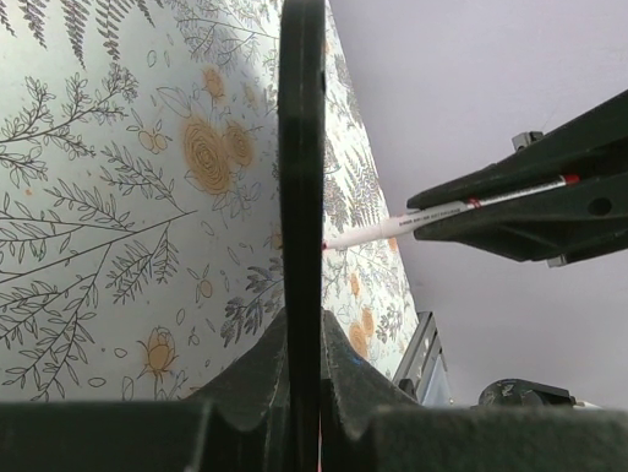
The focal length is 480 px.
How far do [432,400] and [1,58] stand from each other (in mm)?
573

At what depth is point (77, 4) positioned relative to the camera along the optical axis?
211 mm

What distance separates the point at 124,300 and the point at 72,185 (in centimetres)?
4.9

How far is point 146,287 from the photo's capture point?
0.205m

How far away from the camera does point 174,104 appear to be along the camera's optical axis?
25.7 cm

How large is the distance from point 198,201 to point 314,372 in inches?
7.31

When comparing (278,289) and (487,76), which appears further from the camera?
(487,76)

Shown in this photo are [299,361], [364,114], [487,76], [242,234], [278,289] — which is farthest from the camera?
[364,114]

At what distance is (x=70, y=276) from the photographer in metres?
0.172

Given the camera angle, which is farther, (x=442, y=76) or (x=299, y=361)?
(x=442, y=76)

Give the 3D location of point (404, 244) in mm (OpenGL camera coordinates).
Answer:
(128, -13, -678)

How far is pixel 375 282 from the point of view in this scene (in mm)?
502

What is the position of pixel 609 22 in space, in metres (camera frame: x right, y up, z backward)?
(0.327, 0.236, -0.542)

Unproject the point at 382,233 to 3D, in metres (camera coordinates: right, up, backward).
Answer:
(0.034, 0.001, -0.241)

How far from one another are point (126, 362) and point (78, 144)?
88 mm

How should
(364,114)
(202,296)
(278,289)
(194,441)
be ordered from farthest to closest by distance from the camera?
1. (364,114)
2. (278,289)
3. (202,296)
4. (194,441)

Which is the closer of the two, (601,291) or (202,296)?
(202,296)

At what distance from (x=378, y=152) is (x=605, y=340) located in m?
0.386

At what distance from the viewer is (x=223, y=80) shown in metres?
0.312

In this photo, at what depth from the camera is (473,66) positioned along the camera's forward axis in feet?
1.965

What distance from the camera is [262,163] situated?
1.091 ft

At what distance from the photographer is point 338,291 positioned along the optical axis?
40.2cm

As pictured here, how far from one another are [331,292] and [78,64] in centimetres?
24.6
